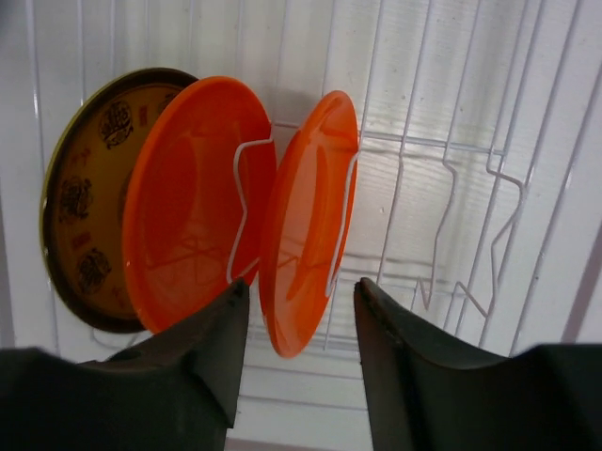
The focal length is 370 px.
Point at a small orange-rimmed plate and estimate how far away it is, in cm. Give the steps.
Position in the image: (302, 227)
Opposite edges: (278, 351), (329, 93)
Apparent size = sqrt((329 - 278)**2 + (351 - 93)**2) = 263 px
Real size ~ 12.8 cm
Distance = focal length * real size / apparent size = 370 * 12.8 / 263 = 18.0 cm
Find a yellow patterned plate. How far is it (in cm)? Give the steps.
Position in the image: (99, 146)
Opposite edges: (79, 317), (133, 71)
Apparent size = sqrt((133 - 79)**2 + (317 - 71)**2) = 252 px
Real size ~ 11.8 cm
Distance = focal length * real size / apparent size = 370 * 11.8 / 252 = 17.3 cm
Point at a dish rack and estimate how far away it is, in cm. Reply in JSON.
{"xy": [477, 216], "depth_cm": 29.2}
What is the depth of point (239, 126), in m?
0.207
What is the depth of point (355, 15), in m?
0.258
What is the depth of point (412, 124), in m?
0.275
